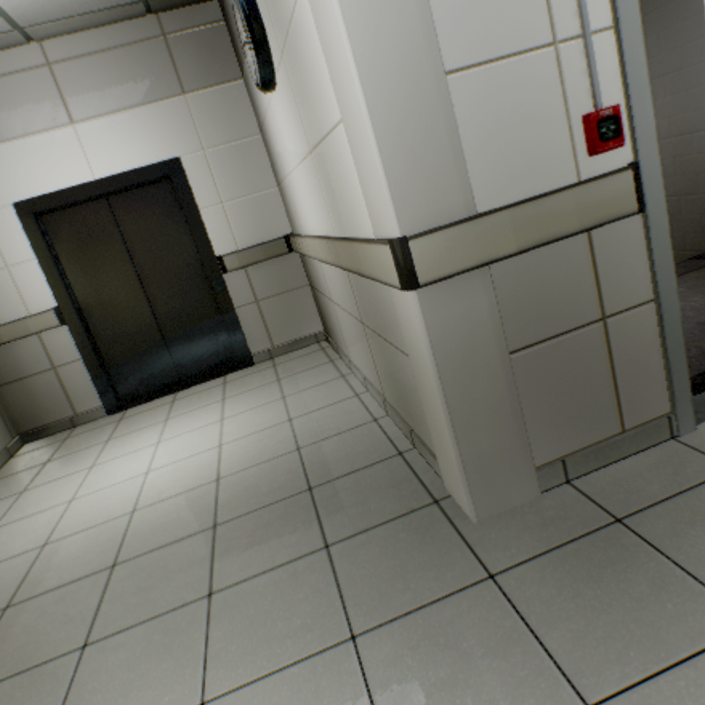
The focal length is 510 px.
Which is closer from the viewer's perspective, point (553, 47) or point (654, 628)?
point (654, 628)

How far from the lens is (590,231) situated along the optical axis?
189cm

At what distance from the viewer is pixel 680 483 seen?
1.92m

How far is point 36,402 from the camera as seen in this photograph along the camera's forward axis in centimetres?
491

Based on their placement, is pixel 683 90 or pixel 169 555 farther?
pixel 683 90

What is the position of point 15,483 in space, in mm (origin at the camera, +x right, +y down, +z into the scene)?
(-2626, 1003, 4029)

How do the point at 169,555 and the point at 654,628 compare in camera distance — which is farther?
the point at 169,555

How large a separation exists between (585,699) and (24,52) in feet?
18.4

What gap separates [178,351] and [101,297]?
883 mm

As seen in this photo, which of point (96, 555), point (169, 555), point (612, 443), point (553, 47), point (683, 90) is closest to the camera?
point (553, 47)

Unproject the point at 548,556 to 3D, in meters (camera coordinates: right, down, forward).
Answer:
(0.67, 0.69, 1.78)

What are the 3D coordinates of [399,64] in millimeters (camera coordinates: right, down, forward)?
(149, -914, 1583)

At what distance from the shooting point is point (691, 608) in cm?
146

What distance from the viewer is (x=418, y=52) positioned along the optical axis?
1.59 meters

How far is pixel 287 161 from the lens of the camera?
3.71 m

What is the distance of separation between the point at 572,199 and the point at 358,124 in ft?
2.62

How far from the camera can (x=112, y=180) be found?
4573 millimetres

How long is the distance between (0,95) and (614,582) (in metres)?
5.47

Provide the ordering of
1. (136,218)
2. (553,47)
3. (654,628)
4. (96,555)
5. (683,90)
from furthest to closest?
(136,218) → (683,90) → (96,555) → (553,47) → (654,628)

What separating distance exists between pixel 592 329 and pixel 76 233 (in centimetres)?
457

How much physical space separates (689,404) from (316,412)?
2200 mm

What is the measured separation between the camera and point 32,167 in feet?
14.6

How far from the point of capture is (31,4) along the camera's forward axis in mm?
3630
